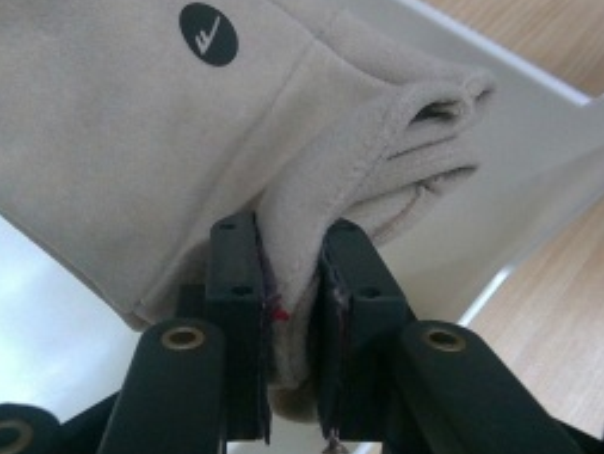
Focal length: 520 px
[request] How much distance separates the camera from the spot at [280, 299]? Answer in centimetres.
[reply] Along the camera's viewing axis, the spot at [280, 299] is 8.8 cm out.
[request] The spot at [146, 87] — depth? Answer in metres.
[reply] Seen from the camera, the spot at [146, 87] lies at a depth of 0.130 m.
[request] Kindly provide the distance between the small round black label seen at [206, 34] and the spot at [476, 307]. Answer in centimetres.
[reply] The distance from the small round black label seen at [206, 34] to the spot at [476, 307] is 11.2 cm.
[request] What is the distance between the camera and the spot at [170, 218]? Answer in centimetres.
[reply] The spot at [170, 218] has a depth from the camera of 12.4 cm.
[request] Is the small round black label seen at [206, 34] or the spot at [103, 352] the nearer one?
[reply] Looking at the small round black label seen at [206, 34] and the spot at [103, 352], what sits nearer the lens is the small round black label seen at [206, 34].
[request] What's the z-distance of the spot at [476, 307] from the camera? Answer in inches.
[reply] The z-distance from the camera to the spot at [476, 307] is 6.5 in.
